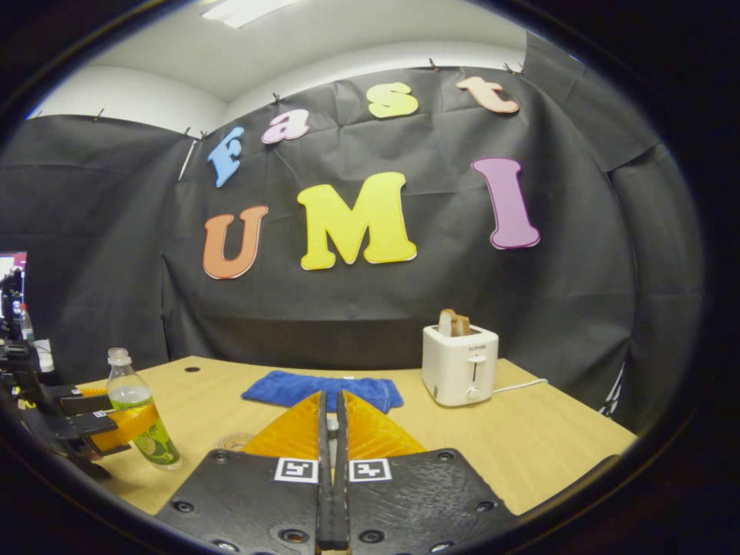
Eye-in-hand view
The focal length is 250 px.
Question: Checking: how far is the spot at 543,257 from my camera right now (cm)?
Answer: 60.5cm or so.

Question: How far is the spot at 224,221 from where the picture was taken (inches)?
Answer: About 34.6in from the camera.

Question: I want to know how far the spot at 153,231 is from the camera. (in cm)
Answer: Maybe 85.1cm.

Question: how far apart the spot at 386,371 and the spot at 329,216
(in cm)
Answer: I get 57.7cm.

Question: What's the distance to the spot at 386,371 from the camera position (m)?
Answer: 0.732m from the camera.

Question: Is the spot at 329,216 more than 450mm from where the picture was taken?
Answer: Yes

